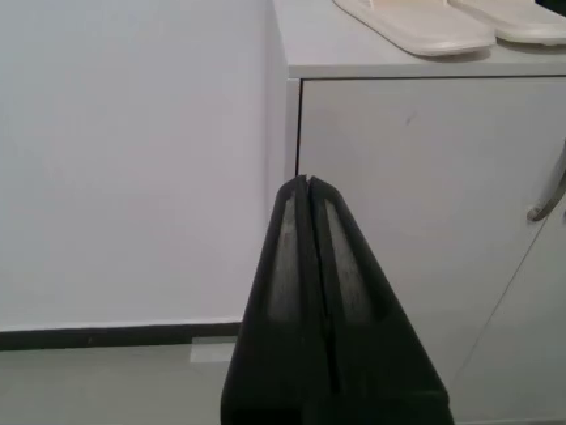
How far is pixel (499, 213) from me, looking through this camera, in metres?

Around 0.460 m.

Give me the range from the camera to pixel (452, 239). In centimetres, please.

About 47.9 cm.

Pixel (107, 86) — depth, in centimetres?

About 63.5 cm.

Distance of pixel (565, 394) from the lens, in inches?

The depth is 30.3 in.

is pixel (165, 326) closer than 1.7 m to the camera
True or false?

true

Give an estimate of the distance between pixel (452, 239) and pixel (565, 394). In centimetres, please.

About 52.4 cm, straight-line.

